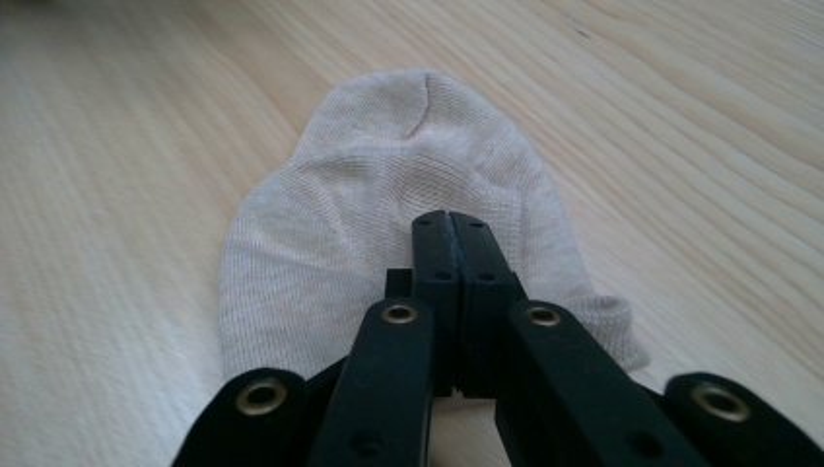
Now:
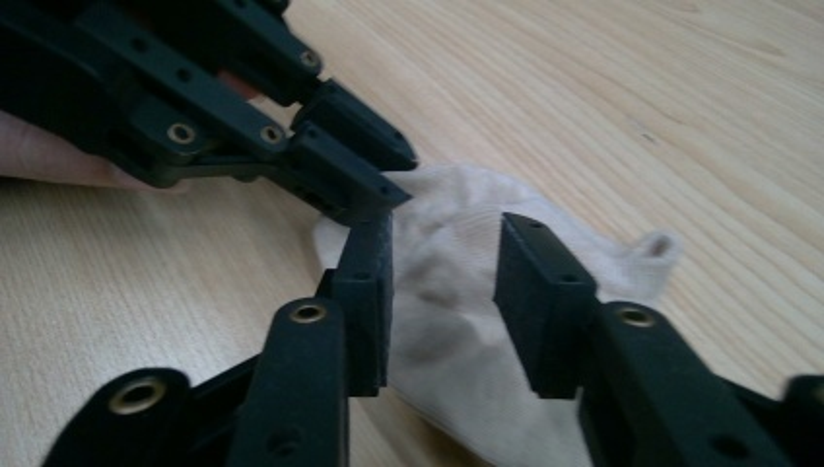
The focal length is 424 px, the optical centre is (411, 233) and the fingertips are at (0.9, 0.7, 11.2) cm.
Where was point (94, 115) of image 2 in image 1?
out of view
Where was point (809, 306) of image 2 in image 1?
[739, 186]
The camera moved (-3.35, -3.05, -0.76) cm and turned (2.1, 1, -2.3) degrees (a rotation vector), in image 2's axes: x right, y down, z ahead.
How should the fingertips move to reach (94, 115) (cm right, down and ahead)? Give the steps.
Match in image 1: out of view, so can't triangulate
Depth by eye ~ 9.4 cm
Right of the camera = (x - centre x) * depth / focal length = (94 - 411) * 9.4 / 424 = -7.0 cm
Down from the camera = (y - centre y) * depth / focal length = (115 - 233) * 9.4 / 424 = -2.6 cm
From the fingertips = (right, down, depth) - fingertips = (-7.0, -2.6, 9.4) - (0.9, 0.7, 11.2) = (-7.9, -3.3, -1.8) cm
Between the fingers? no
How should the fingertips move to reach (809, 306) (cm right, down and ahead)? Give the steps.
Match in image 1: (739, 186)
Lens distortion: small
With the camera's turn undone = (739, 186) rotated by (-2.1, -1, 2.3) degrees = (728, 215)
Shift in y = 215 - 306 = -91 px
Pixels from centre = 215 - 233 = -18 px
Depth = (focal length * move down - pixels from centre * move ahead) / shift = (424 * (-3.05) - (-18) * (-0.76)) / (-91) = (-1293.2 - 13.68) / (-91) = -1306.88 / (-91) = 14.4 cm
Right of the camera ~ 13.7 cm
Down from the camera ~ 2.5 cm
From the fingertips = (right, down, depth) - fingertips = (13.7, 2.5, 14.4) - (0.9, 0.7, 11.2) = (12.8, 1.8, 3.2) cm
Between the fingers? no
